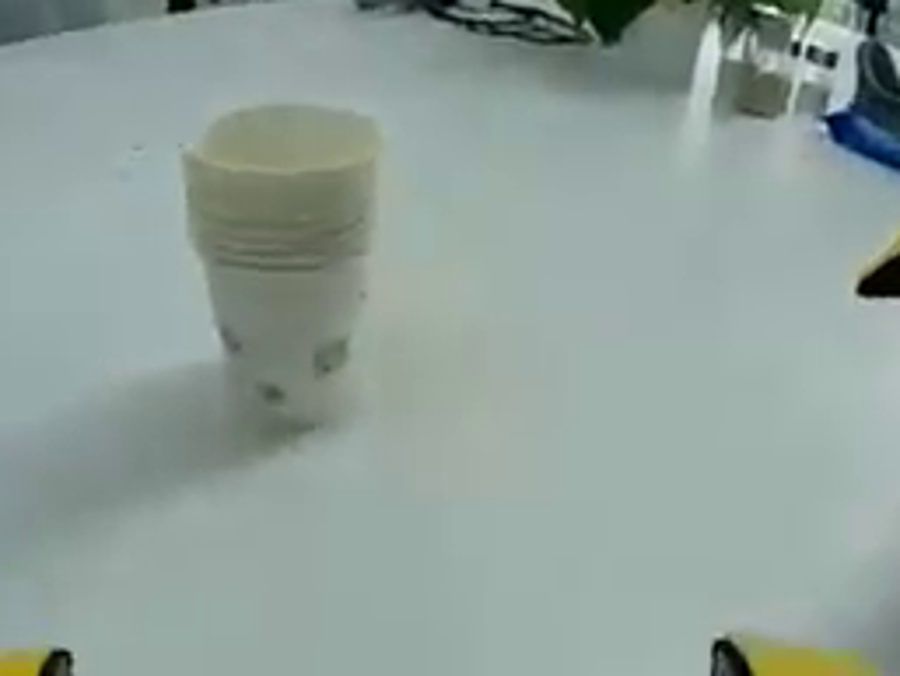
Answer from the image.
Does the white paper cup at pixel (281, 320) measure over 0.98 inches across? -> Yep
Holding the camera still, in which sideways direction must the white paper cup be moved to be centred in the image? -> right
